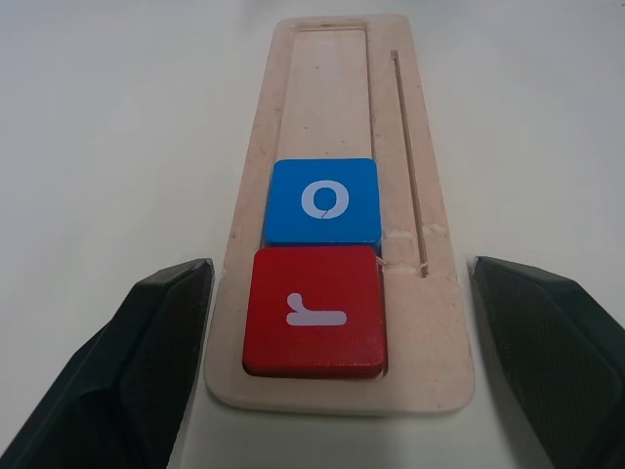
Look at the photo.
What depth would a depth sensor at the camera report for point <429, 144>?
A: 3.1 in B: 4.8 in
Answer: B: 4.8 in
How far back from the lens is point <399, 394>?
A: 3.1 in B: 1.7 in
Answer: A: 3.1 in
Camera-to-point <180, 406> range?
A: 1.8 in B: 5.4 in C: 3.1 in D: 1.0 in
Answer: C: 3.1 in
